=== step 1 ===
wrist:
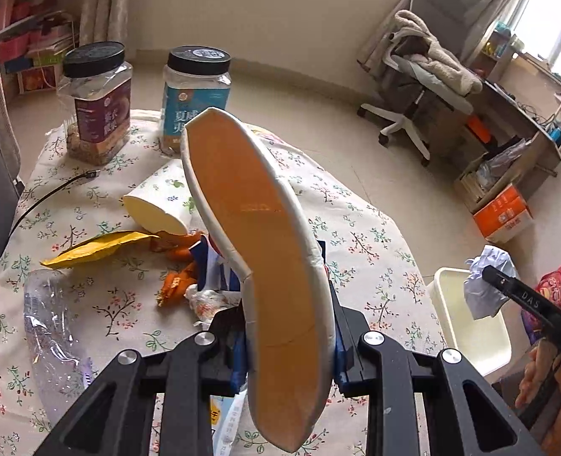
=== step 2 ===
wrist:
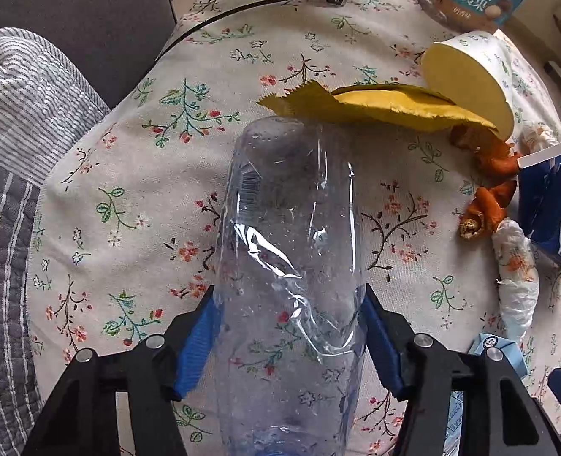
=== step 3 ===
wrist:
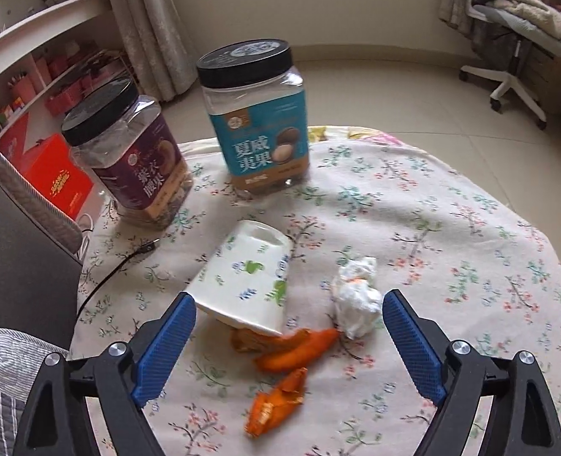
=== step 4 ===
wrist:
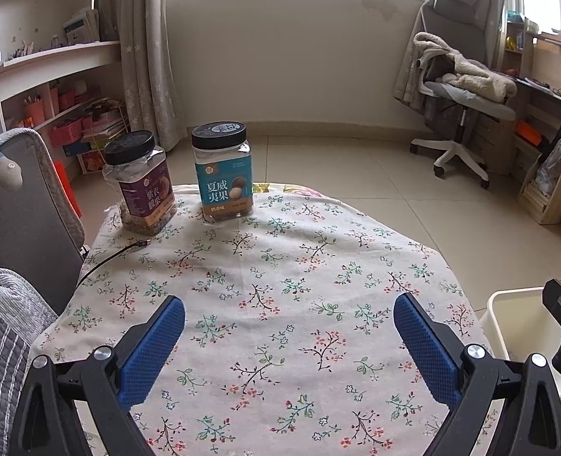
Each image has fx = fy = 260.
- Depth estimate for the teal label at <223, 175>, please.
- 41.4 centimeters.
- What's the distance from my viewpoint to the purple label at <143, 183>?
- 37.5 centimeters.
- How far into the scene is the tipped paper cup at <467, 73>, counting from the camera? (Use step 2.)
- 11.2 centimeters.
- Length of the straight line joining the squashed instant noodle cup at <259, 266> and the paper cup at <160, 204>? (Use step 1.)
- 21.4 centimeters.
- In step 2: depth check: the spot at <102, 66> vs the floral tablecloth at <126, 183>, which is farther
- The spot at <102, 66>.
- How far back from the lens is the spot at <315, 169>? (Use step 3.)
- 31.9 centimeters.
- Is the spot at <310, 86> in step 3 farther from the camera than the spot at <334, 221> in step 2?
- Yes.
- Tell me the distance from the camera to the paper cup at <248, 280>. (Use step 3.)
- 19.2 centimeters.
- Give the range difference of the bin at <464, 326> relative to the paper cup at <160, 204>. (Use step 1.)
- 22.5 centimeters.
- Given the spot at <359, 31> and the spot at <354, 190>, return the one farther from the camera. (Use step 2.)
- The spot at <359, 31>.
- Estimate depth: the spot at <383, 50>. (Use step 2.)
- 16.1 centimeters.
